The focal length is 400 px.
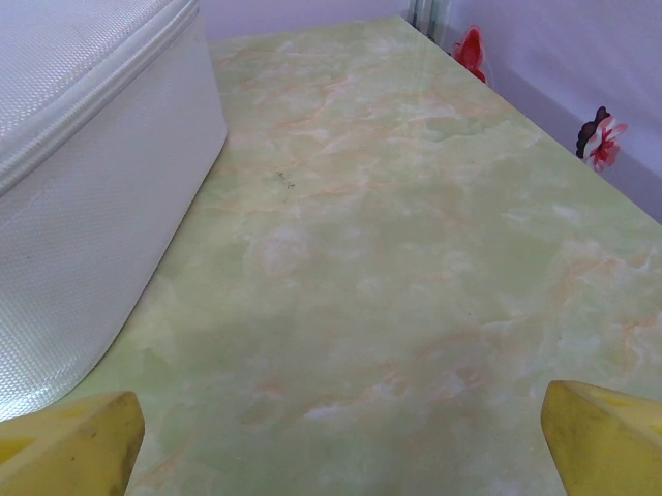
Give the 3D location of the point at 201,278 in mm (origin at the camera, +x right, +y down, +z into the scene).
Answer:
(-64, 14, 195)

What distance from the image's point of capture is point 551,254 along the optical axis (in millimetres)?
207

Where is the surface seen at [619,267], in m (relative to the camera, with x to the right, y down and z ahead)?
(0.144, 0.009, 0.202)

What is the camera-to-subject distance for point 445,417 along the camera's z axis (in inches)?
6.00

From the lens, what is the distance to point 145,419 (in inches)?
5.96

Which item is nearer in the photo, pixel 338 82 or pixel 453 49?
pixel 338 82

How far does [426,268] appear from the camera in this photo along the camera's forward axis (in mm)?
200

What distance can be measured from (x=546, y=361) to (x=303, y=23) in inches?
15.68

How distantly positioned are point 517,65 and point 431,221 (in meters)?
0.238

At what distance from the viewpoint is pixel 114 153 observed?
15.5 cm

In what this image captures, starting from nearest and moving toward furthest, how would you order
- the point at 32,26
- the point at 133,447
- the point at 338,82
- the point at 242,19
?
the point at 133,447 → the point at 32,26 → the point at 338,82 → the point at 242,19

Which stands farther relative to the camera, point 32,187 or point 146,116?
point 146,116

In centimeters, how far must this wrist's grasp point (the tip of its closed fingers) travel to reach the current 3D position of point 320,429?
6.5

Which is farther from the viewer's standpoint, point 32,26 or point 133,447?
point 32,26

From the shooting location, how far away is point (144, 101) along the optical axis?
0.169 m

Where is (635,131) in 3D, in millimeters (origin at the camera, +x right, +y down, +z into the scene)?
(211, -82, 278)

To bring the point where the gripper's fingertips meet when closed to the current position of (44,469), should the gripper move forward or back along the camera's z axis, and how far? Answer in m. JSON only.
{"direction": "back", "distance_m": 0.027}

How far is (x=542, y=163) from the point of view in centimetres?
25.8

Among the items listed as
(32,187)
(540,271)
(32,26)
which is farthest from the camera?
(540,271)

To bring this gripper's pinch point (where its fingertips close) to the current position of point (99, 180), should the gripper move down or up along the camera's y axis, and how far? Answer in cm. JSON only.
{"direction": "up", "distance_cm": 6.2}

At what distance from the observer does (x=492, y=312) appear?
0.602 feet

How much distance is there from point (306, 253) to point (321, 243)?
10 mm

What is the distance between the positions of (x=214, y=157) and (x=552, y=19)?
0.944 feet

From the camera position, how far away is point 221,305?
0.185 m

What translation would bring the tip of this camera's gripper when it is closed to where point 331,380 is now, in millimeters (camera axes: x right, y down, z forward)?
(-3, 17, 69)

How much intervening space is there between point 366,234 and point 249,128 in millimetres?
126

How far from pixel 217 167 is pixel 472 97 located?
202 mm
